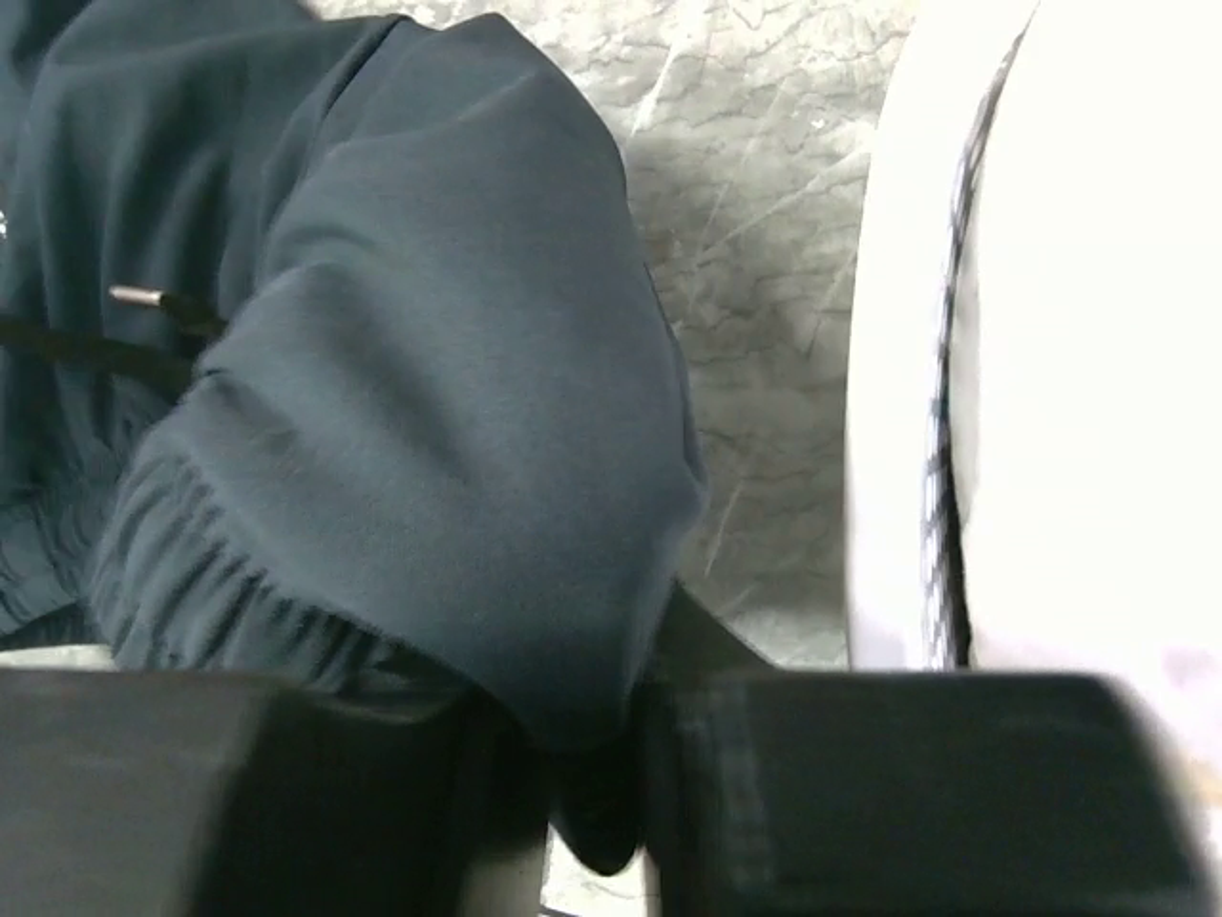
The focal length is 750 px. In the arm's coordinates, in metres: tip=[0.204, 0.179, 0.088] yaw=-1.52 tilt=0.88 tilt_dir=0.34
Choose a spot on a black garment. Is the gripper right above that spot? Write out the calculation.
Black garment: at (426, 449)
Spot straight below the gripper: (599, 547)
Error right in the image ~ -0.001 m
Error up in the image ~ 0.021 m
Image right, in the arm's axes = (cos(yaw), sin(yaw)) = (cos(-1.52), sin(-1.52)) = (0.051, -0.999)
Image up, in the arm's axes = (-sin(yaw), cos(yaw)) = (0.999, 0.051)
Move = error right * image right + error up * image up = -0.001 * (0.051, -0.999) + 0.021 * (0.999, 0.051) = (0.021, 0.002) m
Target = tip + move = (0.204, 0.179) + (0.021, 0.002) = (0.225, 0.181) m
Distance to move = sqrt(0.021**2 + 0.002**2) = 0.021 m
Lined up (within 0.02 m)? 0.021 >= 0.02, so no
